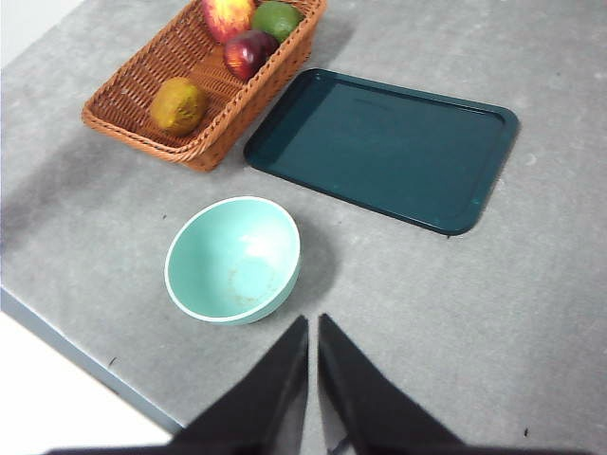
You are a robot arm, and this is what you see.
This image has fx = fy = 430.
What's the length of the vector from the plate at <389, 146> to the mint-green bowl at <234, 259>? 7.9 in
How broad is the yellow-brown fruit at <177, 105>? 2.2 in
